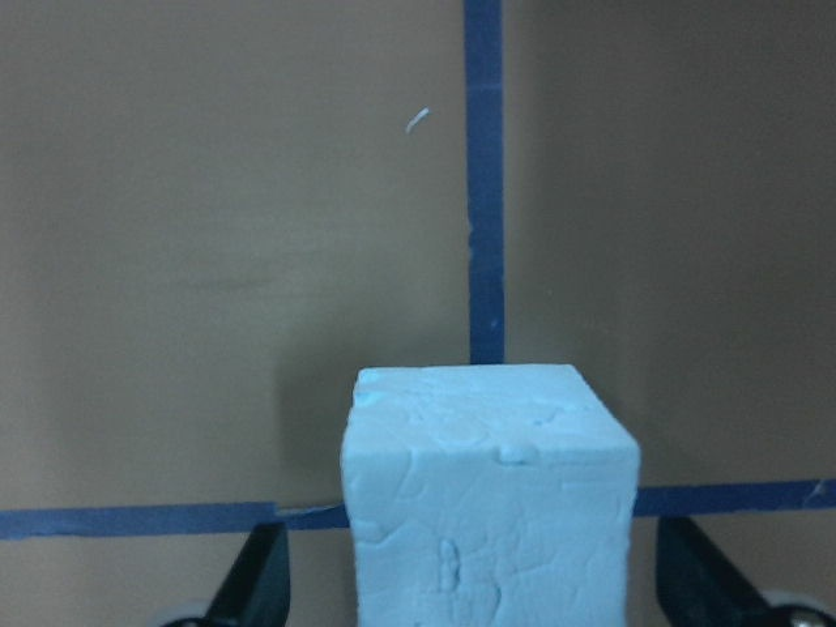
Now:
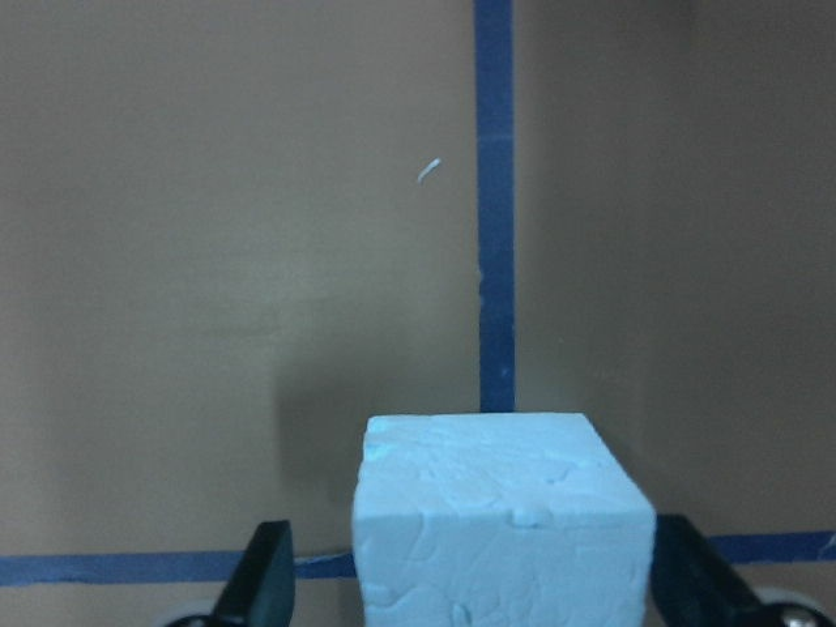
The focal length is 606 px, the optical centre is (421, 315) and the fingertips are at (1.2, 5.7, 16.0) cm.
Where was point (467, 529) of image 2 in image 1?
[455, 466]
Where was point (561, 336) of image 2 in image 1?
[550, 288]
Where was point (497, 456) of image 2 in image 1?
[485, 402]
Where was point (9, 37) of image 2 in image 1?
out of view
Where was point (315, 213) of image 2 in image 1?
[304, 164]
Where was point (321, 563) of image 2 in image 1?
[315, 514]
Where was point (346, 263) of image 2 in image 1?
[336, 215]
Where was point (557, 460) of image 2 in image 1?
[544, 405]
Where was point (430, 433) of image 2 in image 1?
[420, 382]
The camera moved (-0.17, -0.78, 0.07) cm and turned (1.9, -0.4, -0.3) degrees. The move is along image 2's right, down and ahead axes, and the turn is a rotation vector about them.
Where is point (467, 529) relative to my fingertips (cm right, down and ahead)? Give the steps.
Match in image 1: (455, 466)
Lens distortion: small
Corrected for the turn = (455, 466) rotated by (-1.9, 0.4, 0.3) degrees = (459, 488)
Disparity in y = 488 - 529 = -41 px
Pixels from centre = 488 - 315 = 173 px
Depth = (focal length * move down - pixels from centre * move ahead) / disparity = (606 * (-0.78) - 173 * 0.07) / (-41) = (-472.68 - 12.11) / (-41) = -484.79 / (-41) = 11.8 cm
Right of the camera = (x - centre x) * depth / focal length = (467 - 421) * 11.8 / 606 = 0.9 cm
Down from the camera = (y - centre y) * depth / focal length = (529 - 315) * 11.8 / 606 = 4.2 cm
From the fingertips = (right, down, depth) - fingertips = (0.9, 4.2, 11.8) - (1.2, 5.7, 16.0) = (-0.3, -1.5, -4.2) cm
Between the fingers? no
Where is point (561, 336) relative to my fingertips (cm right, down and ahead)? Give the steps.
Match in image 1: (550, 288)
Lens distortion: small
Corrected for the turn = (550, 288) rotated by (-1.9, 0.4, 0.3) degrees = (554, 309)
Disparity in y = 309 - 336 = -27 px
Pixels from centre = 309 - 315 = -6 px
Depth = (focal length * move down - pixels from centre * move ahead) / disparity = (606 * (-0.78) - (-6) * 0.07) / (-27) = (-472.68 - (-0.42)) / (-27) = -472.26 / (-27) = 17.5 cm
Right of the camera = (x - centre x) * depth / focal length = (561 - 421) * 17.5 / 606 = 4.0 cm
Down from the camera = (y - centre y) * depth / focal length = (336 - 315) * 17.5 / 606 = 0.6 cm
From the fingertips = (right, down, depth) - fingertips = (4.0, 0.6, 17.5) - (1.2, 5.7, 16.0) = (2.8, -5.1, 1.5) cm
Between the fingers? no
